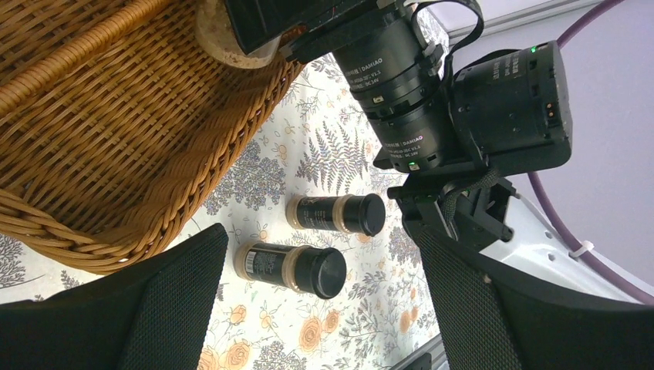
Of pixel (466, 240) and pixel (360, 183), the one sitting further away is pixel (360, 183).
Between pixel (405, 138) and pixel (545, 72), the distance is 8.5 centimetres.
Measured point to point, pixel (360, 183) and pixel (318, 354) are 23.6 centimetres apart.
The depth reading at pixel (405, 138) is 22.3 centimetres.
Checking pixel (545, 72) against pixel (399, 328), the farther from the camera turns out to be pixel (399, 328).
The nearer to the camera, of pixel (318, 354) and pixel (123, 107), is pixel (123, 107).
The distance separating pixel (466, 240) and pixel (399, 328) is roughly 39.3 centimetres.
